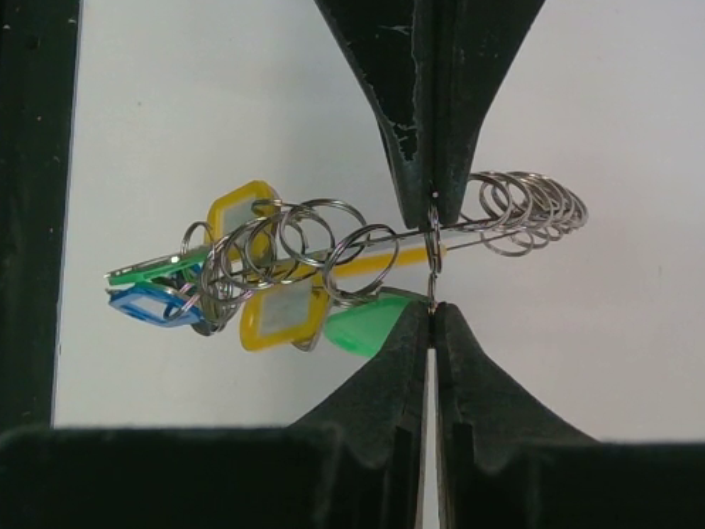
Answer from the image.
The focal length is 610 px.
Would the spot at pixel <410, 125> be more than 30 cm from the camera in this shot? no
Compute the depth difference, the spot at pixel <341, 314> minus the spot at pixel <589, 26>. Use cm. -39.5 cm
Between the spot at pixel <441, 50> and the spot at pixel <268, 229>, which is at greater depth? the spot at pixel <268, 229>
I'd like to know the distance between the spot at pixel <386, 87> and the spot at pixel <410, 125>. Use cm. 1.1 cm
